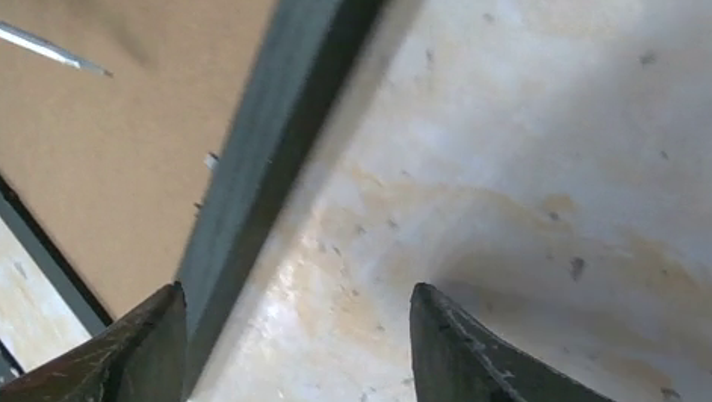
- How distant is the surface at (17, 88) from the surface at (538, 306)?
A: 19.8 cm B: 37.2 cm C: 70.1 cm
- A
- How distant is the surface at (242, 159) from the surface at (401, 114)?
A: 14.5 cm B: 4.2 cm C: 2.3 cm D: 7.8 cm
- B
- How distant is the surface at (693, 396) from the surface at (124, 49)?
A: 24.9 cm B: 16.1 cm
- B
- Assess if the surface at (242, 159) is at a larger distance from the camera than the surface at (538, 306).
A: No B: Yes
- B
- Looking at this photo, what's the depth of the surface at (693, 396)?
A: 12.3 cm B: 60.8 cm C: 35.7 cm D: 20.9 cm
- A
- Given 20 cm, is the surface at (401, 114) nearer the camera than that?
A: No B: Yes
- B
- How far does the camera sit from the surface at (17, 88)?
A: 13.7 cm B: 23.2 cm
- B
